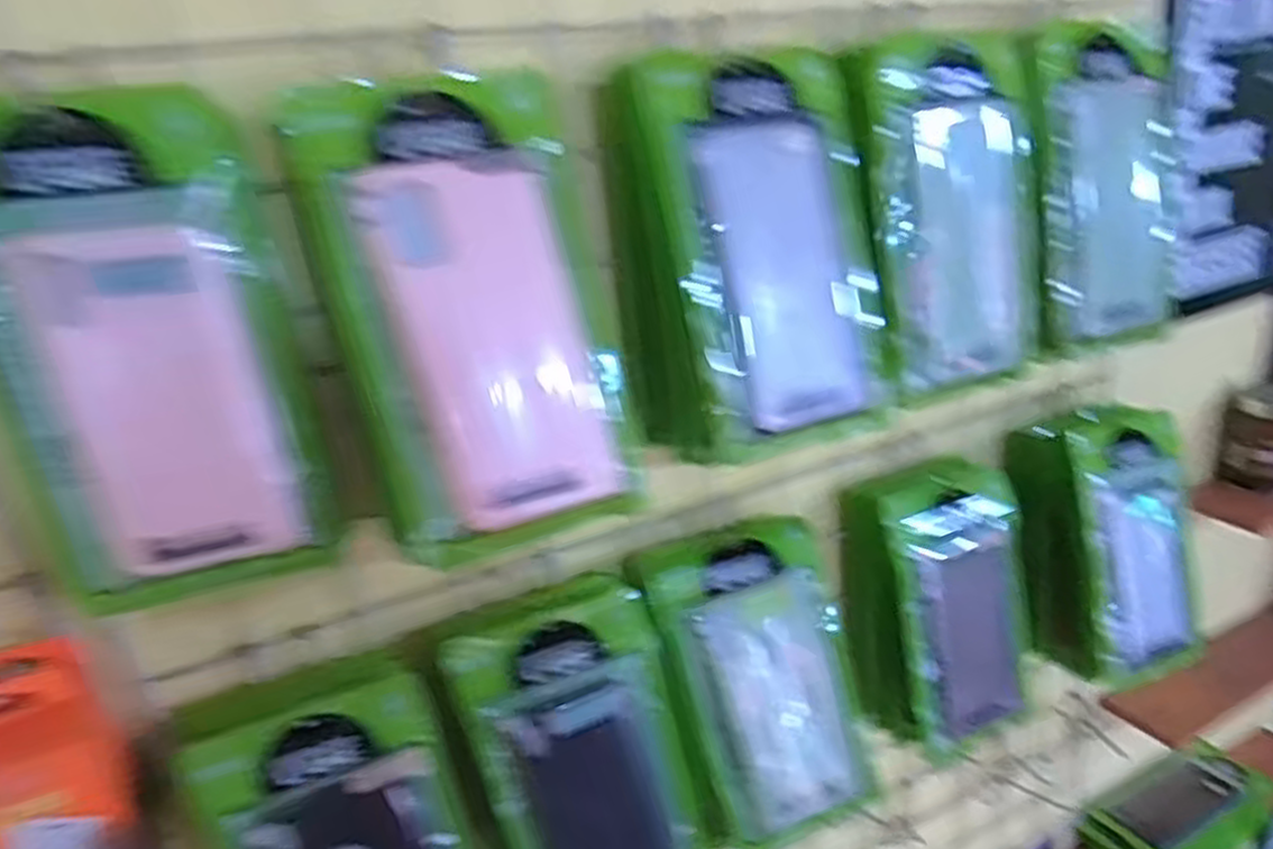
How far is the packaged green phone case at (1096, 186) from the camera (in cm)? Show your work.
Edge pixels: (1090, 21), (1117, 343)
True span: about 22.2 cm
Span in pixels = sqrt((1117 - 1090)^2 + (343 - 21)^2) = 323 px
Focal length: about 880 px
Distance = focal length * true span / span in pixels = 880 * 22.2 / 323 = 60.5 cm
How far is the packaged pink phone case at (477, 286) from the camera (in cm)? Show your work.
Edge pixels: (402, 78), (528, 540)
True span: about 22.0 cm
Span in pixels = sqrt((528 - 402)^2 + (540 - 78)^2) = 479 px
Distance = focal length * true span / span in pixels = 880 * 22.0 / 479 = 40.4 cm
